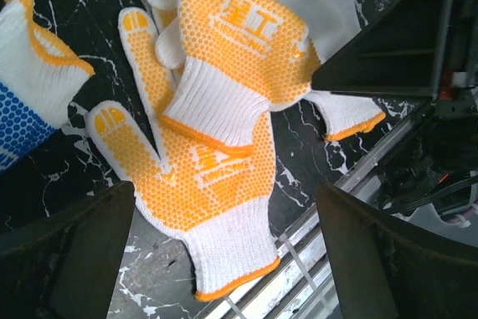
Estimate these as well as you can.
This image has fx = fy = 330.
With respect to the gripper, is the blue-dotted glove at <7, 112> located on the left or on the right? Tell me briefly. It's left for the blue-dotted glove at <7, 112>.
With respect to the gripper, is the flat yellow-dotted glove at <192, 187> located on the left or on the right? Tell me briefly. It's left for the flat yellow-dotted glove at <192, 187>.
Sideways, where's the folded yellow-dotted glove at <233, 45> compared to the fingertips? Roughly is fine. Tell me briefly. It's 5 mm right.
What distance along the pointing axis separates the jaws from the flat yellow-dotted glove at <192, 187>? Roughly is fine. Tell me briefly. 57 mm in the pointing direction.
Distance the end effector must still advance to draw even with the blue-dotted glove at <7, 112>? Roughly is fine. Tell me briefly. Roughly 41 mm.
